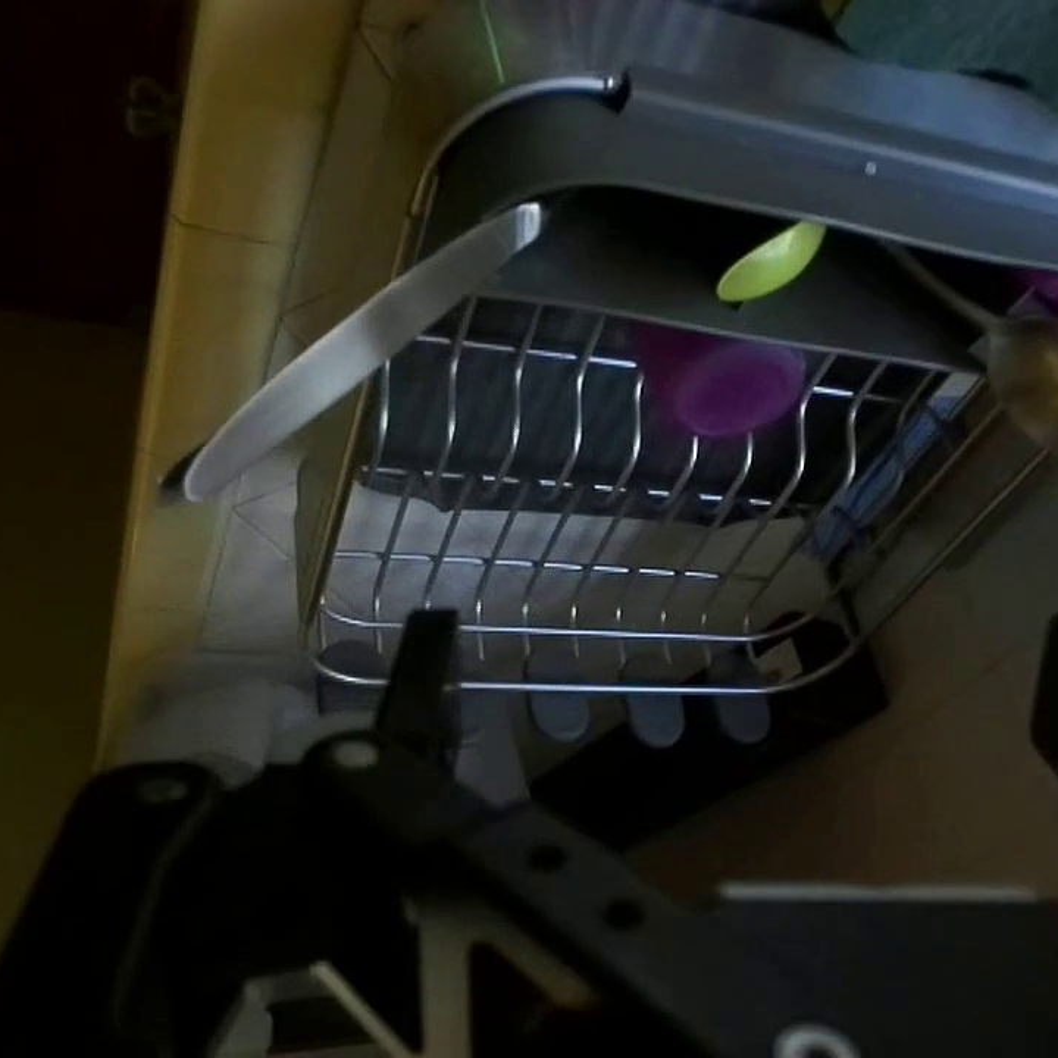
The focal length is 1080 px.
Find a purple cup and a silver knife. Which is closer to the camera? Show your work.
Purple cup: at (725, 384), depth ≈ 40.0 cm
Silver knife: at (418, 299), depth ≈ 28.3 cm
Compare the depths: 28.3 < 40.0
Closer: silver knife
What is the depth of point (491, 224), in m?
0.297
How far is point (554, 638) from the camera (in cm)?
65.5
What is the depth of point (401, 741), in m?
0.124
